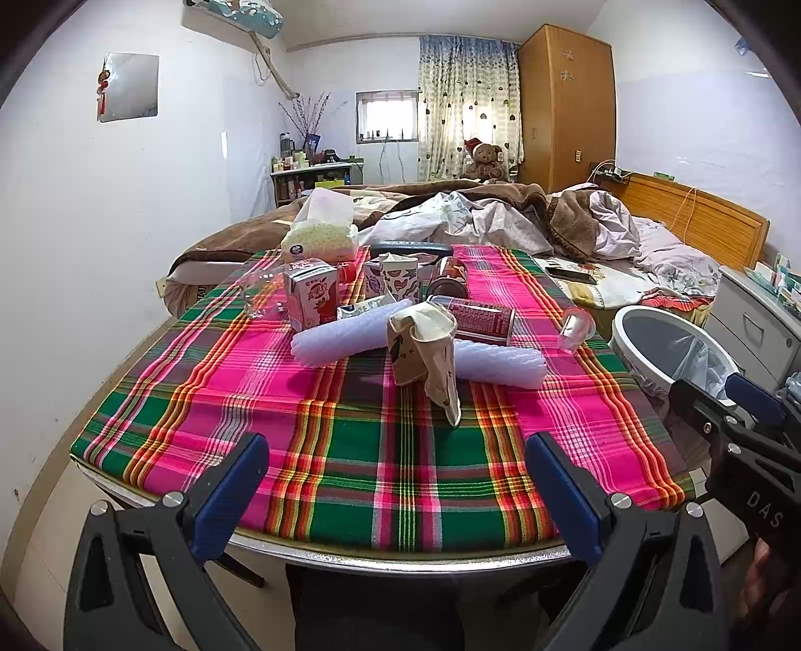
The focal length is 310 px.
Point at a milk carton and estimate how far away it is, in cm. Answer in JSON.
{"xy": [311, 296], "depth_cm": 31.2}
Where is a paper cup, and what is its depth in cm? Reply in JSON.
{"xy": [398, 278], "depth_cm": 28.9}
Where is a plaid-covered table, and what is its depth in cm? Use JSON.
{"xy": [351, 451], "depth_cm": 20.5}
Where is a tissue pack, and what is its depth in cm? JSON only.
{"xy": [321, 236], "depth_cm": 51.3}
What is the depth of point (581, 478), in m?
0.07
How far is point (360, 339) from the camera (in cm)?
24.9
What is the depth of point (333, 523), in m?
0.16
